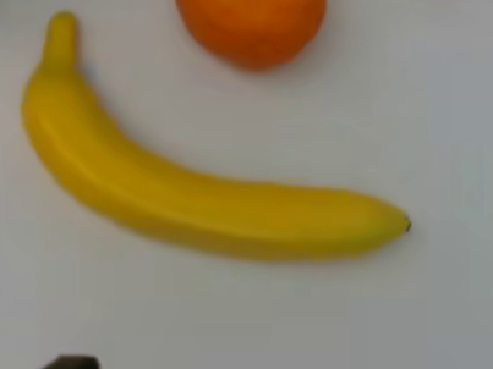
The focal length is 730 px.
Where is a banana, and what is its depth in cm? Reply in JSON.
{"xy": [197, 194], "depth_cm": 33.1}
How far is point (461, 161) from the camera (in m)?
0.419
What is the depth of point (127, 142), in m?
0.337
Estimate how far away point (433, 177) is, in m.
0.411
